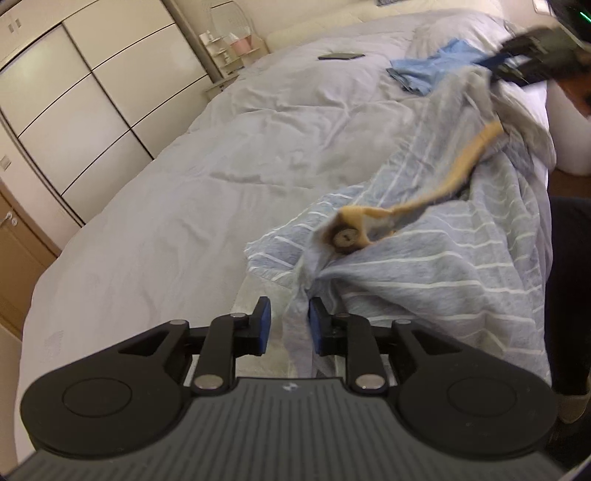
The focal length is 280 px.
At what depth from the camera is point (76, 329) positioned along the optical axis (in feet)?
1.46

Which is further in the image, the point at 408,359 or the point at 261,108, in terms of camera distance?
the point at 261,108

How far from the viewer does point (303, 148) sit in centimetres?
53.2

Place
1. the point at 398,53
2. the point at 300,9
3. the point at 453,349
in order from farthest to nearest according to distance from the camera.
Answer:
the point at 300,9, the point at 398,53, the point at 453,349

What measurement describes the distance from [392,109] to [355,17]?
1024mm

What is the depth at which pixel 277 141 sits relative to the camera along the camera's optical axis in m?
0.60

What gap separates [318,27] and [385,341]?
164.2cm

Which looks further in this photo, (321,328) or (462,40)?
(462,40)

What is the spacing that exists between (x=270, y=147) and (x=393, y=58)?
1.600ft

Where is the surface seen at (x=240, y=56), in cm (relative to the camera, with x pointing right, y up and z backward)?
(-40.8, 139.4, -177.1)

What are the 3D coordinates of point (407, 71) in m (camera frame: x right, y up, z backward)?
(0.283, 0.401, -0.537)

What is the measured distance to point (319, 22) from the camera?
1187 millimetres

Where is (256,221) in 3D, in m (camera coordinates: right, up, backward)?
(-0.056, 0.021, -0.421)

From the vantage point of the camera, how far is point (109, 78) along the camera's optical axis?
1424 mm

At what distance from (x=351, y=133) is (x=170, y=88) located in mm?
2025

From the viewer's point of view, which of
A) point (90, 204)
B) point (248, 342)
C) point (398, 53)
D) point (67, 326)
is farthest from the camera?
point (90, 204)

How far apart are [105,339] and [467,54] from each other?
104.0 cm

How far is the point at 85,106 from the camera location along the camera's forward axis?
4.459 ft

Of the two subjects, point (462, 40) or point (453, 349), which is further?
point (462, 40)

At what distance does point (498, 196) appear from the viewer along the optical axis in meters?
0.20

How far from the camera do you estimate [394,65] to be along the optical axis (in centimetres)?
58.3

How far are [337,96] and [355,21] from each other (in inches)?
33.69

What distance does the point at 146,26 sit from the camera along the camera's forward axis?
1.47 m
